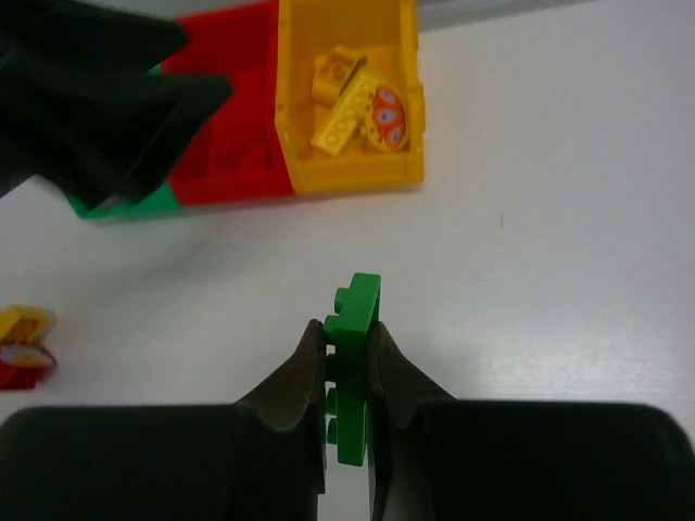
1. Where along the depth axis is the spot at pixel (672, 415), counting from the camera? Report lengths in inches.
Close to 12.4 in.
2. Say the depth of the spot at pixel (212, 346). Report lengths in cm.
Estimated at 41.0 cm.
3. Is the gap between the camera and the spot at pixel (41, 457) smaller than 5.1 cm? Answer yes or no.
Yes
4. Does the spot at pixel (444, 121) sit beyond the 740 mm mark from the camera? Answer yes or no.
No
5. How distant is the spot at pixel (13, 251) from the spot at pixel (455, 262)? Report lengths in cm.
Around 50.4 cm.
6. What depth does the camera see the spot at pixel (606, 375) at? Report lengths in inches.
The depth is 13.0 in.
